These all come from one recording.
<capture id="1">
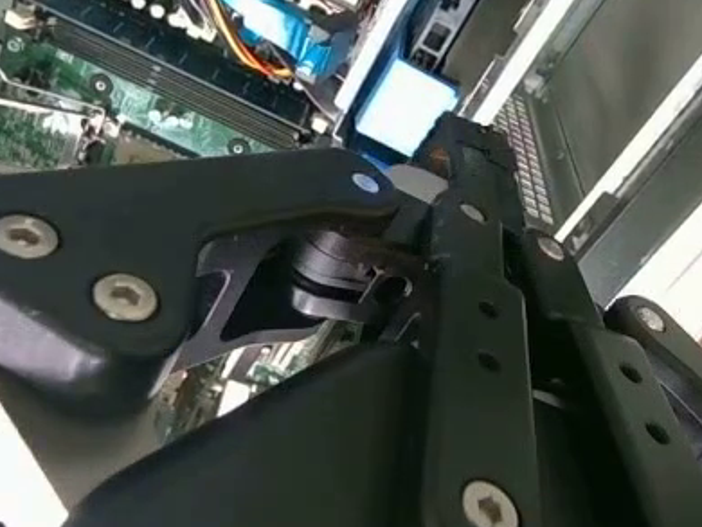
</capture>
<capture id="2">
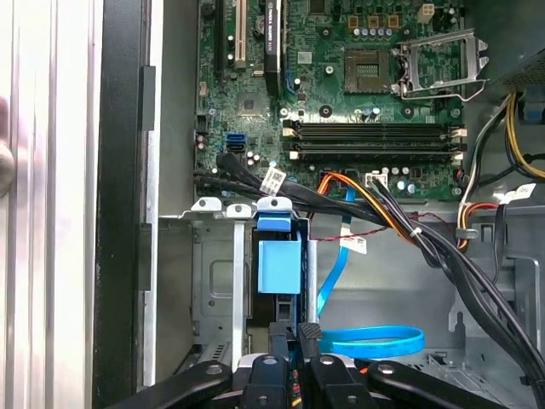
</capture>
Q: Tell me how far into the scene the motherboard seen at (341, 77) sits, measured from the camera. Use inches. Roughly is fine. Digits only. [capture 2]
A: 12
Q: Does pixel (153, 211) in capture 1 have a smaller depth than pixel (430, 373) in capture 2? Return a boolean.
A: true
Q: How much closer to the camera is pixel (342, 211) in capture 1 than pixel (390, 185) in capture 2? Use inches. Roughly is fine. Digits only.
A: 8
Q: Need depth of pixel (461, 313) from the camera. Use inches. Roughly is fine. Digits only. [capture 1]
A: 3
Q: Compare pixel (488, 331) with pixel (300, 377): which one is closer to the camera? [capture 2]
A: pixel (300, 377)
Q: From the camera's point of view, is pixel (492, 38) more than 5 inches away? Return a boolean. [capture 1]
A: true
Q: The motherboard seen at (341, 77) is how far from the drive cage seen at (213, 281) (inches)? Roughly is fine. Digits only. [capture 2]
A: 9
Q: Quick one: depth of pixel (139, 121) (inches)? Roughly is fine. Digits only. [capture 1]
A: 15
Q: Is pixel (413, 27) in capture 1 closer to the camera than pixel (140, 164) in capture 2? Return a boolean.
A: false
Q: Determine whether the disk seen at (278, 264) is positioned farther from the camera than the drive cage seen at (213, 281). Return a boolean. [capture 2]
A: false
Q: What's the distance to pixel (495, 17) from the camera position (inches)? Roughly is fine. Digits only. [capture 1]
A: 8
